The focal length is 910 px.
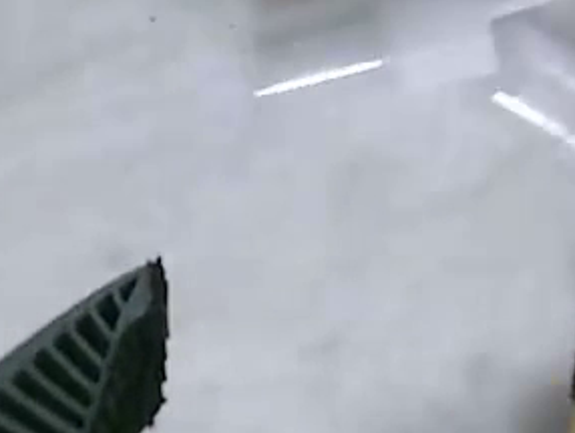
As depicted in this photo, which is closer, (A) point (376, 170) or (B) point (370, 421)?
(A) point (376, 170)

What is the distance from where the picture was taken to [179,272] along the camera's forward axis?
209mm

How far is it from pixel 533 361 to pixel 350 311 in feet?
0.15

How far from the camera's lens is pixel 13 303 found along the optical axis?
0.22 m

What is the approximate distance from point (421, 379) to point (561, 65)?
8.6cm

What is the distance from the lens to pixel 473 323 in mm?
215

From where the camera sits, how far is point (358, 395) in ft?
0.75

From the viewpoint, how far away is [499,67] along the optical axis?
17.7 centimetres

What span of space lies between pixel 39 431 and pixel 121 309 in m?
0.02

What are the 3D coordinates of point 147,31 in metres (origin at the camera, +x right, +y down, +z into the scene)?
(-0.027, -0.036, 0.175)

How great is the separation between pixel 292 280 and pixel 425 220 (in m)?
0.03

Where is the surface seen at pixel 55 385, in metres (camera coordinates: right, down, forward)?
(-0.026, 0.019, 0.103)

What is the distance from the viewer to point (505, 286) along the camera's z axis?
0.685 feet

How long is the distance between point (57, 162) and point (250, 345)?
0.213ft

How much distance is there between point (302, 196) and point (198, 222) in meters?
0.02

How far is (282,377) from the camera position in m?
0.23

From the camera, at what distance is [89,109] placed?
0.608 ft

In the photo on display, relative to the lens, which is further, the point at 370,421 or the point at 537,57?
the point at 370,421

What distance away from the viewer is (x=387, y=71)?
7.04 inches

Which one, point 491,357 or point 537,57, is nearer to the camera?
point 537,57

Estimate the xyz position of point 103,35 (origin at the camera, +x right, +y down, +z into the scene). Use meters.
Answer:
(-0.036, -0.036, 0.176)
